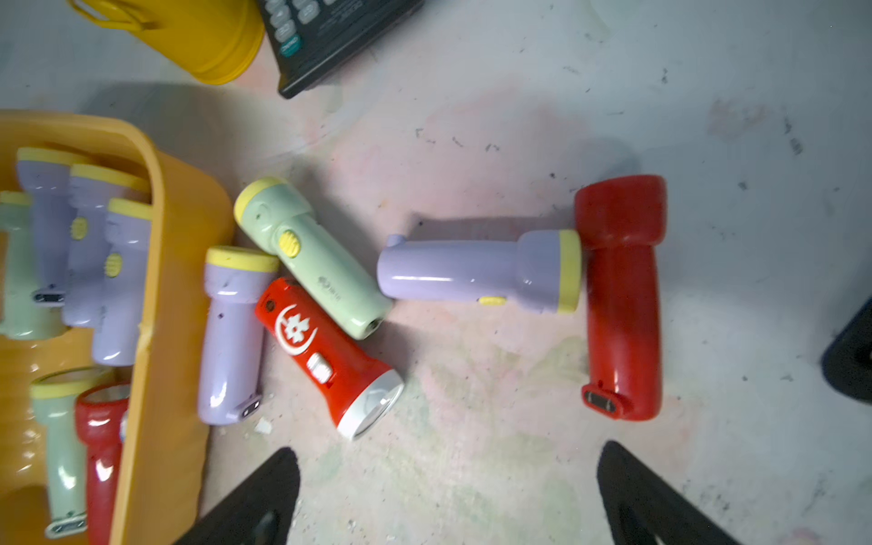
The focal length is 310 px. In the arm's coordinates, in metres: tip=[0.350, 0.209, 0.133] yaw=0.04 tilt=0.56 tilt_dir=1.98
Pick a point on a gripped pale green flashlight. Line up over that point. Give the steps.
Gripped pale green flashlight: pixel (274, 212)
Going straight down, the gripper lands at: (480, 371)
Offset right in the picture ≈ -0.132 m
Offset up in the picture ≈ 0.099 m
Picture right, in the arm's axes = (cos(yaw), sin(yaw)) = (cos(0.04), sin(0.04)) = (0.999, 0.040)
Picture up, in the arm's axes = (-sin(yaw), cos(yaw)) = (-0.040, 0.999)
Move = offset right × picture right + offset up × picture up = -0.132 × (0.999, 0.040) + 0.099 × (-0.040, 0.999) = (-0.136, 0.094) m
New position = tip + move = (0.350, 0.209) + (-0.136, 0.094) = (0.214, 0.303) m
Distance to move = √((-0.136)² + 0.094²) = 0.165 m
Lined up before the move (within 0.02 m)? 0.165 ≥ 0.02, so no
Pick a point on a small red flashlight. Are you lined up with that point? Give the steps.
Small red flashlight: pixel (101, 405)
Going straight down, the gripper lands at: (480, 371)
Offset right in the picture ≈ -0.277 m
Offset up in the picture ≈ -0.028 m
Picture right, in the arm's axes = (cos(yaw), sin(yaw)) = (cos(0.04), sin(0.04)) = (0.999, 0.040)
Picture up, in the arm's axes = (-sin(yaw), cos(yaw)) = (-0.040, 0.999)
Move = offset right × picture right + offset up × picture up = -0.277 × (0.999, 0.040) + (-0.028) × (-0.040, 0.999) = (-0.276, -0.039) m
New position = tip + move = (0.350, 0.209) + (-0.276, -0.039) = (0.074, 0.170) m
Distance to move = √((-0.276)² + (-0.039)²) = 0.279 m
Lined up (within 0.02 m)? 0.279 ≥ 0.02, so no
